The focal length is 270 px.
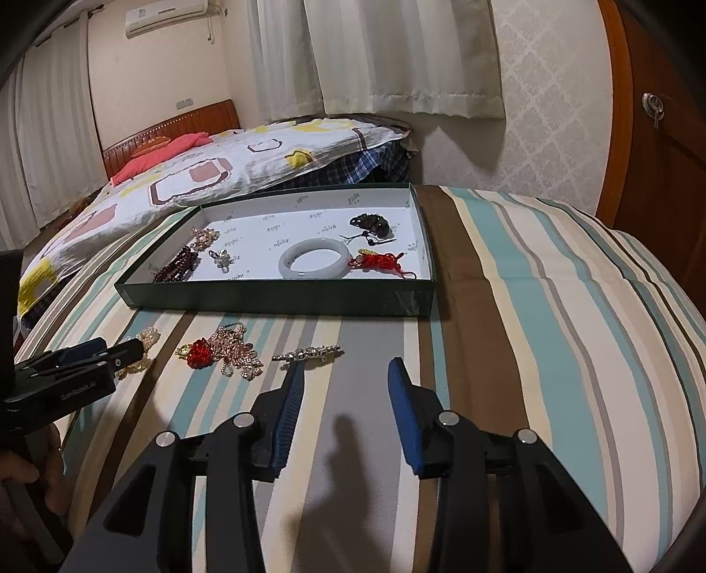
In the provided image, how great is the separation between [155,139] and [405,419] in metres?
2.591

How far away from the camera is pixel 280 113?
1.245m

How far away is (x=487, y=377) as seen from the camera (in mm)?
152

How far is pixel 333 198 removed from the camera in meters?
0.353

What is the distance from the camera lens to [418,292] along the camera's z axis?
7.16 inches

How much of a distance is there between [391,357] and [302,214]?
26.1cm

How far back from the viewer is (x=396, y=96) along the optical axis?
735 millimetres

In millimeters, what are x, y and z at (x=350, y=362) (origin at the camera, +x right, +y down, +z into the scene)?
(4, 39, 176)

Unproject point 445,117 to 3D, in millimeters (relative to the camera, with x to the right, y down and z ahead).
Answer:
(345, -638, 725)

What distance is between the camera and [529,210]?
0.316 metres

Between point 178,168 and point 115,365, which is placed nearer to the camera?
point 115,365

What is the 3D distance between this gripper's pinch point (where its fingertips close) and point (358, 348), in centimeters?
5.5

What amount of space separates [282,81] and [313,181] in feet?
2.858

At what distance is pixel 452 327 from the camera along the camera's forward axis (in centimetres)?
18.7

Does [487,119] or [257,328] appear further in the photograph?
[487,119]

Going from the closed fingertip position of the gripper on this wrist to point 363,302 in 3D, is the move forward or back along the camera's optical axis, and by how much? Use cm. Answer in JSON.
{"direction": "forward", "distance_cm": 6.5}

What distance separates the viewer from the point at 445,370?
6.34 inches

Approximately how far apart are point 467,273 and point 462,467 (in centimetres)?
20.8

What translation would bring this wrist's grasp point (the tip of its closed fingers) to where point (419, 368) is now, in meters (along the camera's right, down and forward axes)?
(0.047, 0.006, 0.036)

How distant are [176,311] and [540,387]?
31.6cm

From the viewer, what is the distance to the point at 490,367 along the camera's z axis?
6.17 inches

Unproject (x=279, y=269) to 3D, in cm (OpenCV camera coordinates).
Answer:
(-6.2, -3.2, 25.4)

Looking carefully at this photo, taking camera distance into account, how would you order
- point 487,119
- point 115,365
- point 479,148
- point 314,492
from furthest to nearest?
1. point 479,148
2. point 487,119
3. point 115,365
4. point 314,492

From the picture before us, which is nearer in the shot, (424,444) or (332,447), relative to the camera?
(424,444)

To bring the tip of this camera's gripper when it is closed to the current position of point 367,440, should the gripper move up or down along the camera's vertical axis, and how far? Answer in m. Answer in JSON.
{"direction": "down", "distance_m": 0.039}

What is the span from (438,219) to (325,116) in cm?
122.7

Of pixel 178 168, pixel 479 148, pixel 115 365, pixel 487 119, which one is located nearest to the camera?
pixel 115 365
